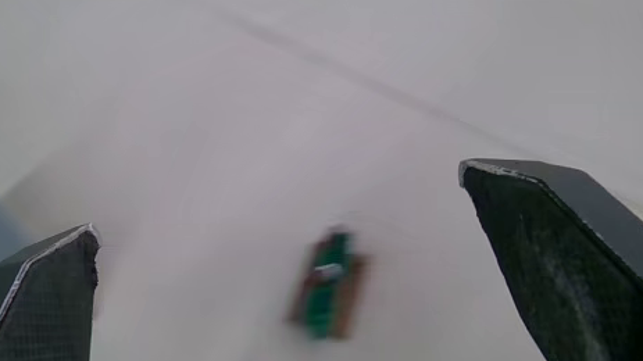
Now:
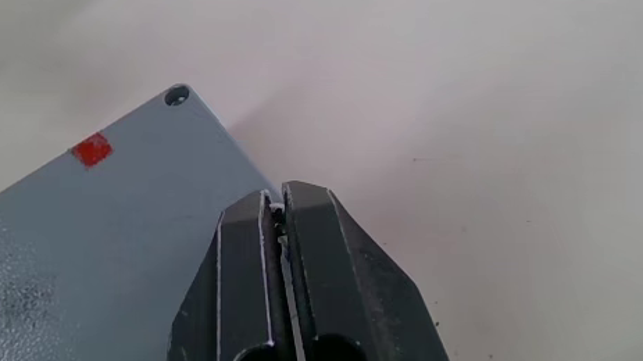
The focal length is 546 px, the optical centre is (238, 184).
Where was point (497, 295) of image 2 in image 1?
[182, 247]
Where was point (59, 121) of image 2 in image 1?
out of view
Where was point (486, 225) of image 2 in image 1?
[182, 206]
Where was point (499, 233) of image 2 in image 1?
[188, 210]
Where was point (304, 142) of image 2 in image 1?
[74, 163]
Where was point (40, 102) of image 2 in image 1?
out of view
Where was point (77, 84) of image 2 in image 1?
out of view
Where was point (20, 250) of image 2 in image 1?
out of view
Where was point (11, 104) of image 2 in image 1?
out of view
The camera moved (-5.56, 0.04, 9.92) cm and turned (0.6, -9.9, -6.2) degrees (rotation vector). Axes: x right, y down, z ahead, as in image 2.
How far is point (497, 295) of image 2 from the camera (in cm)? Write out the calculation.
In image 1: (182, 247)
Lens distortion: small
With the camera's turn undone = (182, 247) rotated by (-0.6, 9.9, 6.2) degrees = (270, 251)
Disparity in x = 270 - 497 = -227 px
Pixels from centre = 270 - 238 = 32 px
Depth = (focal length * move right - pixels from centre * move ahead) / disparity = (546 * (-5.56) - 32 * 9.92) / (-227) = (-3035.76 - 317.44) / (-227) = -3353.2 / (-227) = 14.8 cm
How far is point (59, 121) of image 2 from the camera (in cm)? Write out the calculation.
In image 1: out of view, so can't triangulate
Depth ~ 21.4 cm
